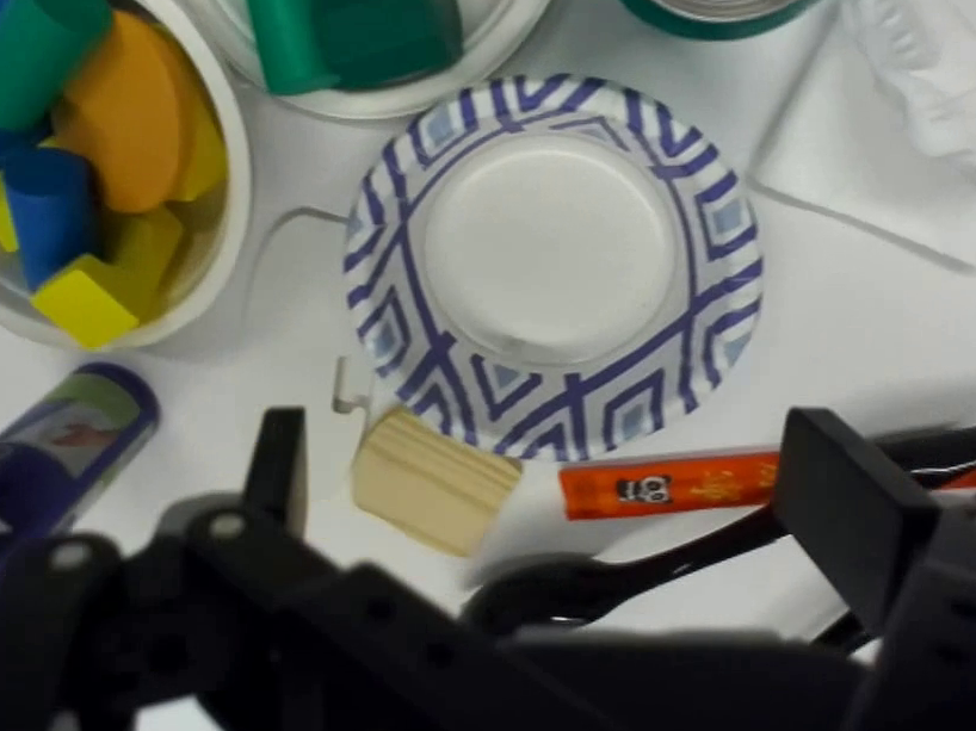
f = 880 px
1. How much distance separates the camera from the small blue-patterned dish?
Around 34.5 cm
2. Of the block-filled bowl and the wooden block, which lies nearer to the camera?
The block-filled bowl
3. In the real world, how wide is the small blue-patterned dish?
Around 14.3 cm
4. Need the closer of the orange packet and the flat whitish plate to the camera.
The flat whitish plate
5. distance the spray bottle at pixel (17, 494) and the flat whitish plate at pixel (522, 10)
Around 25.7 cm
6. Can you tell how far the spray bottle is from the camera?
Around 33.5 cm
